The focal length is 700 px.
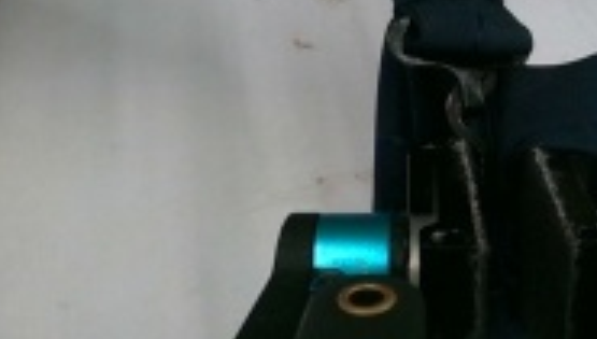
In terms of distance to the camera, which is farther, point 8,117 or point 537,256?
point 8,117

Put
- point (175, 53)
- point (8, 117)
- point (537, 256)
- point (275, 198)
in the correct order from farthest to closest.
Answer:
point (175, 53) > point (8, 117) > point (275, 198) > point (537, 256)

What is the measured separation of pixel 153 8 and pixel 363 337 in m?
0.335

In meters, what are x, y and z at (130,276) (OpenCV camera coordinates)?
(-0.058, 0.038, 0.264)

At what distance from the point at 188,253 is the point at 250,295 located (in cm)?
3.0

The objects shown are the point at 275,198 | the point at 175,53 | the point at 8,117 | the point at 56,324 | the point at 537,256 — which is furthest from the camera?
the point at 175,53

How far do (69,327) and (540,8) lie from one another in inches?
11.09

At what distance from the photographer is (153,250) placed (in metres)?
0.271

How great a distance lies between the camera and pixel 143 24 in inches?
14.44

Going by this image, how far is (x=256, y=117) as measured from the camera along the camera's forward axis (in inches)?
12.53

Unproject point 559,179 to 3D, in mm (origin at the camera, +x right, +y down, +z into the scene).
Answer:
(34, 1, 87)

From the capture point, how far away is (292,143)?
12.04 inches

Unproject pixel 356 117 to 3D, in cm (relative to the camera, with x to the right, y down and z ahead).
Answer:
(2.7, -2.3, 31.6)

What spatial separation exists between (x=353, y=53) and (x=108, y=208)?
0.451ft

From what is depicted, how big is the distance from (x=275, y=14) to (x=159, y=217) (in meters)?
0.140

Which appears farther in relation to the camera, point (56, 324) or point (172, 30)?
point (172, 30)

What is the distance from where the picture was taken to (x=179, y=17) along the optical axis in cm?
36.9

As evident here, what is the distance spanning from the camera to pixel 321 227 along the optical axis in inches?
3.52

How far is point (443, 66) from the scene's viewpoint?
0.092 metres

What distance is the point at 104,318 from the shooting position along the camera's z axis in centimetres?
25.3

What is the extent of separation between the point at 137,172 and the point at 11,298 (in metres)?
0.066

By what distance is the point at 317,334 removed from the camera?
0.215 ft

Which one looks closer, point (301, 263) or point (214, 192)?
point (301, 263)
